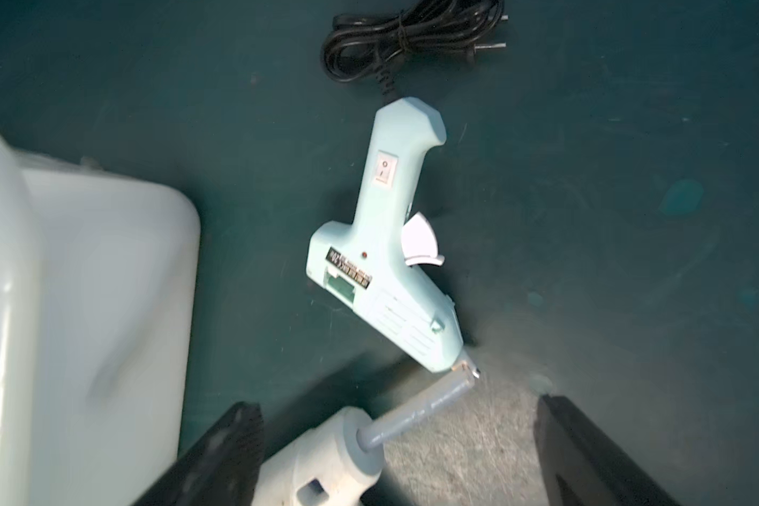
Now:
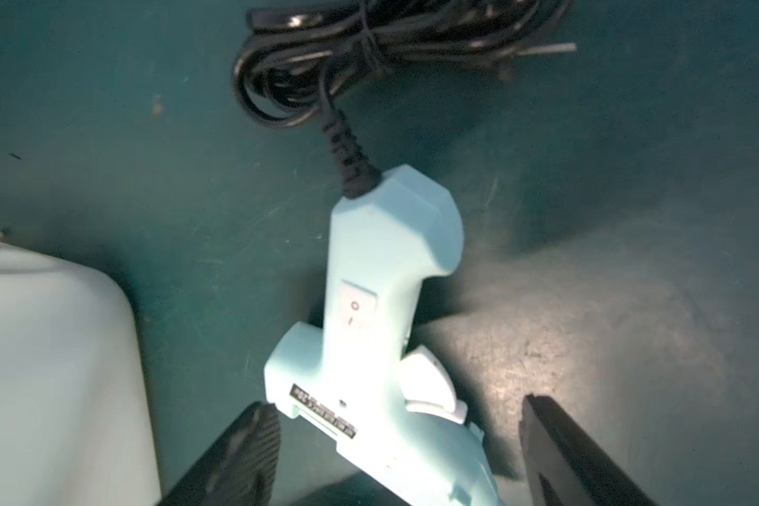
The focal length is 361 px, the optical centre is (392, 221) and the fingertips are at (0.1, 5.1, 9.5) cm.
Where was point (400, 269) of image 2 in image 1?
[414, 140]
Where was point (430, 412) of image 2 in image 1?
[421, 261]
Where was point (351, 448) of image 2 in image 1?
[364, 299]
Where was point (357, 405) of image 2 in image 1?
[374, 255]
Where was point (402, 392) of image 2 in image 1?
[403, 252]
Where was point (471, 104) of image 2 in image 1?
[452, 78]
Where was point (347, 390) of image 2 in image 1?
[369, 243]
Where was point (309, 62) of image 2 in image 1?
[365, 47]
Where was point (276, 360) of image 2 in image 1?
[317, 236]
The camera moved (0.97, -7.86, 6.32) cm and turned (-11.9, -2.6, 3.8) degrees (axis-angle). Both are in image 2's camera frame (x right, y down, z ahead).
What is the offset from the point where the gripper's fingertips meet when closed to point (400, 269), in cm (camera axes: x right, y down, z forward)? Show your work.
Match in image 1: (414, 140)
Lens distortion: small
With the camera's turn undone = (414, 140) rotated by (11.9, 2.6, -3.8) degrees = (424, 54)
Parallax in y = 54 - 269 = -215 px
Pixels from centre = 54 - 221 = -167 px
Depth = (focal length * move down - pixels from centre * move ahead) / parallax = (361 * (-7.86) - (-167) * 6.32) / (-215) = (-2837.46 - (-1055.44)) / (-215) = -1782.02 / (-215) = 8.3 cm
Right of the camera = (x - centre x) * depth / focal length = (400 - 392) * 8.3 / 361 = 0.2 cm
Down from the camera = (y - centre y) * depth / focal length = (269 - 221) * 8.3 / 361 = 1.1 cm
From the fingertips = (right, down, depth) - fingertips = (0.2, 1.1, 8.3) - (0.1, 5.1, 9.5) = (0.1, -4.0, -1.2) cm
Would the fingertips close on that exact spot? no
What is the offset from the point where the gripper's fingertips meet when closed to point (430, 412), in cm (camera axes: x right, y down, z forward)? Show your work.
Match in image 1: (421, 261)
Lens distortion: small
With the camera's turn undone = (421, 261) rotated by (11.9, 2.6, -3.8) degrees = (438, 183)
Parallax in y = 183 - 412 = -229 px
Pixels from centre = 183 - 221 = -38 px
Depth = (focal length * move down - pixels from centre * move ahead) / parallax = (361 * (-7.86) - (-38) * 6.32) / (-229) = (-2837.46 - (-240.16)) / (-229) = -2597.3 / (-229) = 11.3 cm
Right of the camera ≈ 1.2 cm
Down from the camera ≈ 5.6 cm
From the fingertips = (right, down, depth) - fingertips = (1.2, 5.6, 11.3) - (0.1, 5.1, 9.5) = (1.1, 0.5, 1.8) cm
Would the fingertips close on that exact spot? maybe
